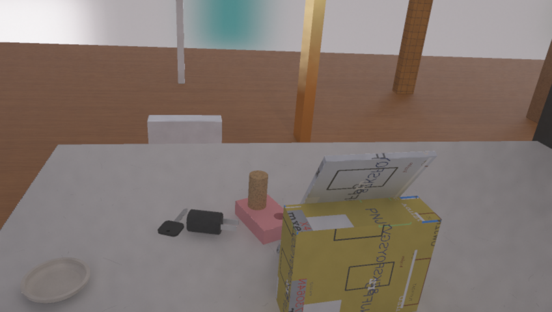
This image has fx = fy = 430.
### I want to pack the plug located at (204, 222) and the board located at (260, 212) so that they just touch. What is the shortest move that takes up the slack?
0.013 m

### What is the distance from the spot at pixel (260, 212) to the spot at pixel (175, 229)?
0.099 m

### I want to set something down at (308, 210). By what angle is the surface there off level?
0°

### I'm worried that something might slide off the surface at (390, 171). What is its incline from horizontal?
58°

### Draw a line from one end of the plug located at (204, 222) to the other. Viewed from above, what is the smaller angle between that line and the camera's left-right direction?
5°

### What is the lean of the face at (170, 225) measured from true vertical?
90°

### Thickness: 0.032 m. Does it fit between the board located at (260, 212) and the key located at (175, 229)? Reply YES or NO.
YES

